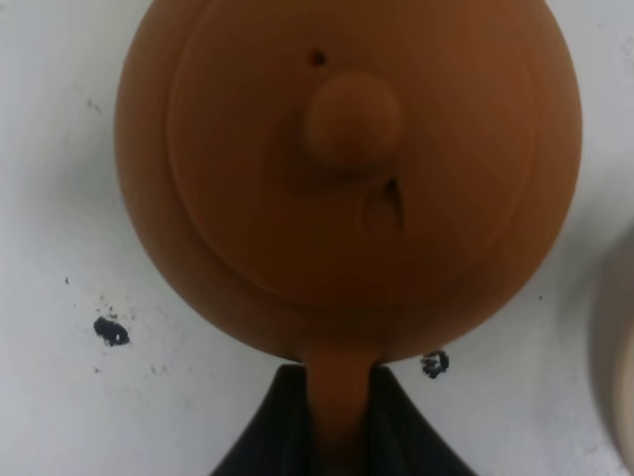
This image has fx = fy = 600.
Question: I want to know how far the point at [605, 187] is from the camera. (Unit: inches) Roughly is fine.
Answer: about 6 inches

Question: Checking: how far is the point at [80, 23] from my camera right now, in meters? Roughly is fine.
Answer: about 0.19 meters

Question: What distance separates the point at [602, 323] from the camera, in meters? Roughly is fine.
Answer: about 0.15 meters

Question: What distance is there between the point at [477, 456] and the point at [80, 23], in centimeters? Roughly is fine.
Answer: about 17 centimeters

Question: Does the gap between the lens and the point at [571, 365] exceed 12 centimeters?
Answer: yes

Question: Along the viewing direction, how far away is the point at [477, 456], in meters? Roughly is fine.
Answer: about 0.16 meters

